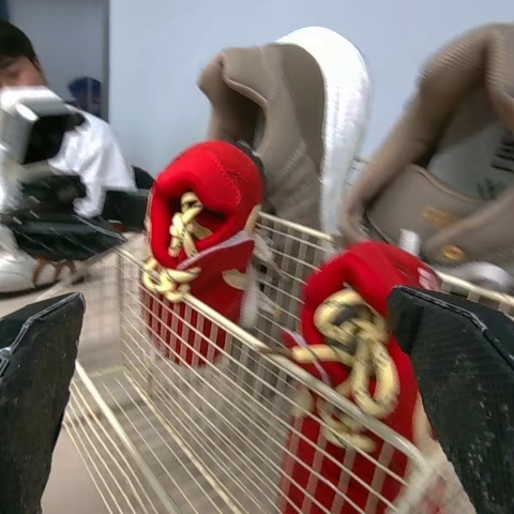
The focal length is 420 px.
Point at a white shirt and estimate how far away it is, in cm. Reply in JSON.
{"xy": [107, 170], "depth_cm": 92.0}
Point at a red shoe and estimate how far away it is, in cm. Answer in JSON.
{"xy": [207, 197], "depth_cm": 22.6}
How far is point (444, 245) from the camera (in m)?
0.192
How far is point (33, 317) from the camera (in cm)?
7.9
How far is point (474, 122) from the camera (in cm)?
19.2
